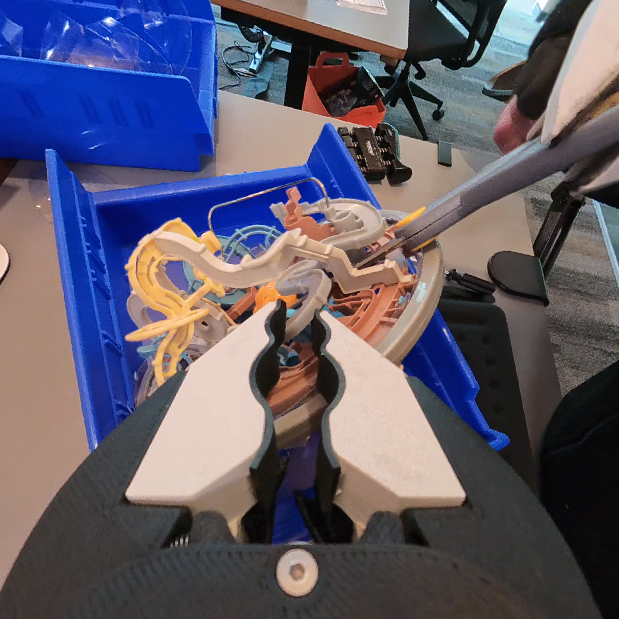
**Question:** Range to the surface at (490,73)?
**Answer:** Around 270.7 centimeters

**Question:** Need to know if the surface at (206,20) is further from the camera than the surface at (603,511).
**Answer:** Yes

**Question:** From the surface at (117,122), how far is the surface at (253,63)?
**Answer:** Around 225.7 centimeters

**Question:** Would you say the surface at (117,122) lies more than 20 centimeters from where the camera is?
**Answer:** Yes

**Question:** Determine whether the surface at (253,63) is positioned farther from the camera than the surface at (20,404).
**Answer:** Yes

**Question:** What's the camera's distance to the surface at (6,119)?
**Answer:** Around 31.0 centimeters

